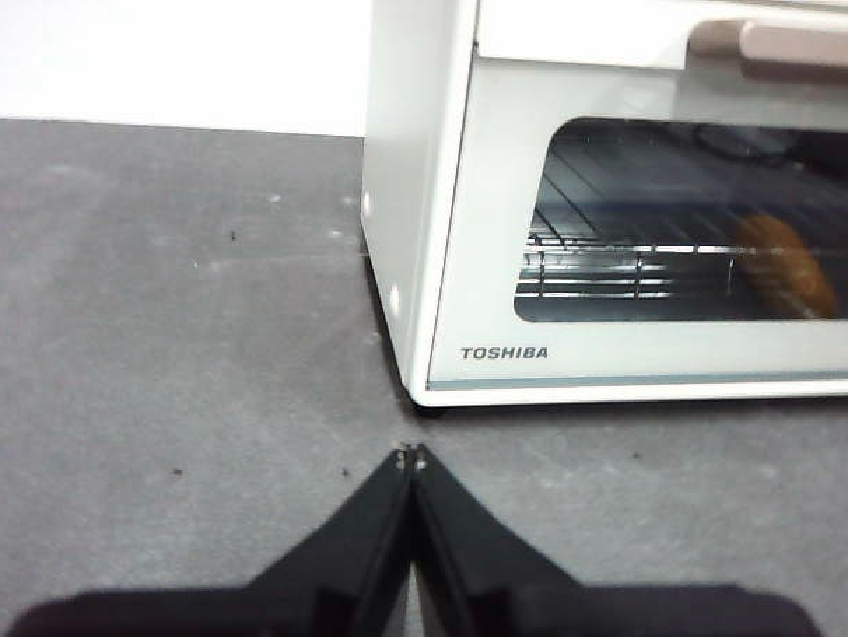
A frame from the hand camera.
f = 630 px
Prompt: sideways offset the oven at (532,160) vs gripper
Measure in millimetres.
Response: Right 43 millimetres

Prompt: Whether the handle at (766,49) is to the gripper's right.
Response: Yes

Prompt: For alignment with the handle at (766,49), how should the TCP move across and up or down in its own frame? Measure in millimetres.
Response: Right 107 millimetres and up 85 millimetres

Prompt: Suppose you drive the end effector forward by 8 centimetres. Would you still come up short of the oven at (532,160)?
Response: Yes

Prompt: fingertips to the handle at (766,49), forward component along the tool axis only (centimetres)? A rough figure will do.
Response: 11 centimetres

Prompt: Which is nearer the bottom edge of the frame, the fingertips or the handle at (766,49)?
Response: The fingertips

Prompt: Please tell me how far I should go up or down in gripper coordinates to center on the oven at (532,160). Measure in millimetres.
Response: Up 50 millimetres

